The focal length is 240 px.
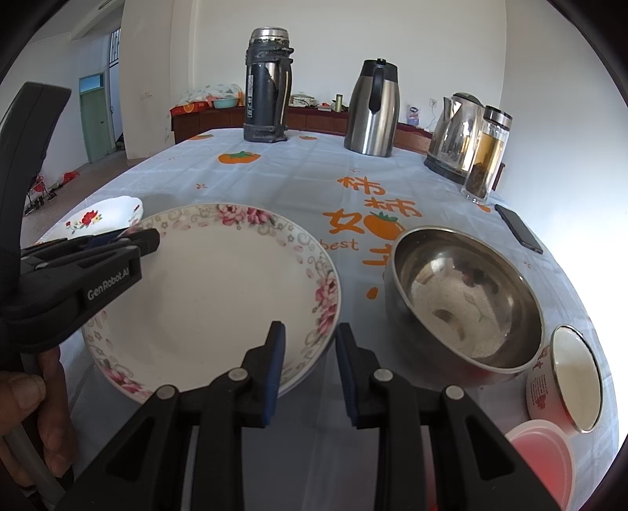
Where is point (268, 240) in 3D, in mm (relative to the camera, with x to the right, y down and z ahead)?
(-31, -23, 194)

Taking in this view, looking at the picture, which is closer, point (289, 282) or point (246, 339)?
point (246, 339)

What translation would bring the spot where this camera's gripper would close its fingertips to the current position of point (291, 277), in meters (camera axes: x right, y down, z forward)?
(-0.012, -0.031, 0.042)

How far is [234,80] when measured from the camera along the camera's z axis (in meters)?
2.027

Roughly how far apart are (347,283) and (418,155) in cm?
67.8

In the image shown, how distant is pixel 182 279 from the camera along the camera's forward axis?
169 mm

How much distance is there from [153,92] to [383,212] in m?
3.671

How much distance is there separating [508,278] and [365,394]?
0.527 ft

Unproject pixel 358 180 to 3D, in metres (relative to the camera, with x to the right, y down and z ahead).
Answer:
(0.088, -0.151, 0.383)

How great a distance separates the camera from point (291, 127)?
1974 mm

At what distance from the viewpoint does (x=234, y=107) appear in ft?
6.497

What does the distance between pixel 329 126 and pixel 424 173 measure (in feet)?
5.837

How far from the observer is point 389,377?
0.072 meters

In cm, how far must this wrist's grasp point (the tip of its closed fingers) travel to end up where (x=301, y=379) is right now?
3.4

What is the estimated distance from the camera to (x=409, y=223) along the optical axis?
0.942 feet

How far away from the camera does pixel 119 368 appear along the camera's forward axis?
0.311 ft

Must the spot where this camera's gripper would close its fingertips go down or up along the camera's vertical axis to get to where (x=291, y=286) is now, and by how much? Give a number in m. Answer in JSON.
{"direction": "up", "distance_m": 0.025}

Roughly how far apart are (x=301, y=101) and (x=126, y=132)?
2.912 m

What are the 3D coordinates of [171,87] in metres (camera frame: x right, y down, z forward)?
(-1.730, -2.328, 2.044)

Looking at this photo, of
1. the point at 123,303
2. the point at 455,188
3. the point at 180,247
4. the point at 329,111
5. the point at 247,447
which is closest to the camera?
the point at 247,447

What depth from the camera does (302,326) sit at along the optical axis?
5.59 inches

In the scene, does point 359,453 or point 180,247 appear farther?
point 180,247

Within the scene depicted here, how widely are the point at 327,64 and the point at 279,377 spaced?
273.2cm

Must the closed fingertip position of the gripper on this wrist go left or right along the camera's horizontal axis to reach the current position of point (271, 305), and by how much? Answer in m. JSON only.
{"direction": "left", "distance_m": 0.026}

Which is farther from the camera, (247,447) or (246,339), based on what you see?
(246,339)

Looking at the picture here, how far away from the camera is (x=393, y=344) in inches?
6.19

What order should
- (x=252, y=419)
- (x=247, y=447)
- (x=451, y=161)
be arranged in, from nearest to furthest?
1. (x=252, y=419)
2. (x=247, y=447)
3. (x=451, y=161)
